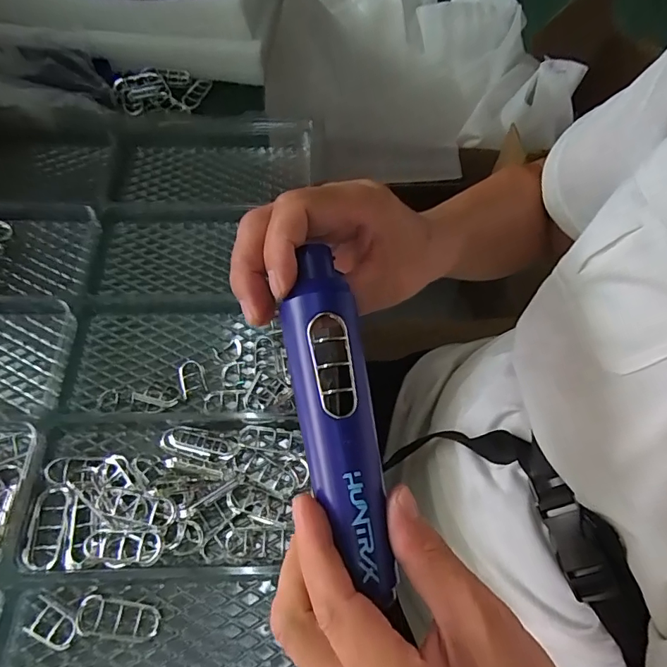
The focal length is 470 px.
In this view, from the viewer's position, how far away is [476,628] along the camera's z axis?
0.618ft

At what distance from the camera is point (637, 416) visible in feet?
0.878

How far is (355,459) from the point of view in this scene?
0.214 metres

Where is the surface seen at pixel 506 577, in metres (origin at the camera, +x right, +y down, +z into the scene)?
(0.119, 0.168, 0.323)

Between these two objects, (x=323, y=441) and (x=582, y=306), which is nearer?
(x=323, y=441)

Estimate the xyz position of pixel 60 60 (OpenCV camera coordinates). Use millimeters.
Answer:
(-308, -308, 530)

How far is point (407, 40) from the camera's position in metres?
1.093

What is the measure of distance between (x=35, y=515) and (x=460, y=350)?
0.411m

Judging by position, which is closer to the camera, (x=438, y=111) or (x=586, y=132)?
(x=586, y=132)

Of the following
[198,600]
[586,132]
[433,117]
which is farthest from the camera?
[433,117]

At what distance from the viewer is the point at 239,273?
0.235 metres

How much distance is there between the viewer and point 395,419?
0.513 m

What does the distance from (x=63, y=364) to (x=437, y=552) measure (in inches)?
13.16

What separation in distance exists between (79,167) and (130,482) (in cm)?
34.9

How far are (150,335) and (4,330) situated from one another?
0.407ft

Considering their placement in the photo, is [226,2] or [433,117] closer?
[226,2]

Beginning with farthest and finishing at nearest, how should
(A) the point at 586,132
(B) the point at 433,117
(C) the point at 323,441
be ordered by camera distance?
(B) the point at 433,117 → (A) the point at 586,132 → (C) the point at 323,441

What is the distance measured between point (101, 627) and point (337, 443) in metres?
0.222

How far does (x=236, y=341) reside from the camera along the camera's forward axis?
0.399 metres

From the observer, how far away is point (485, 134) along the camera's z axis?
1.025 metres

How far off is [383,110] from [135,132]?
0.654 metres

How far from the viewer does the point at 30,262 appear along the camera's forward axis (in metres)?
0.435

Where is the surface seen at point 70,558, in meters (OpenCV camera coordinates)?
(-0.175, 0.149, 0.312)
